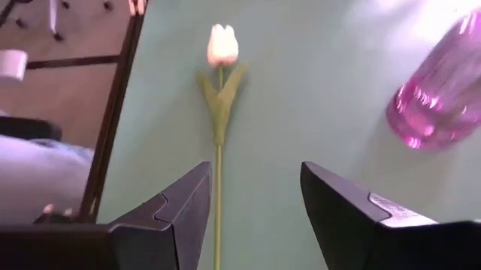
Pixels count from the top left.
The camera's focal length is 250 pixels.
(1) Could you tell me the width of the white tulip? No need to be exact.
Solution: 3 centimetres
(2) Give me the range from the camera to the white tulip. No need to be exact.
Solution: 25 centimetres
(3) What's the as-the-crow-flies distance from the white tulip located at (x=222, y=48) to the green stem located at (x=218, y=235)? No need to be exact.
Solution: 18 centimetres
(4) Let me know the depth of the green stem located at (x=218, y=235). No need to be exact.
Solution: 20 centimetres
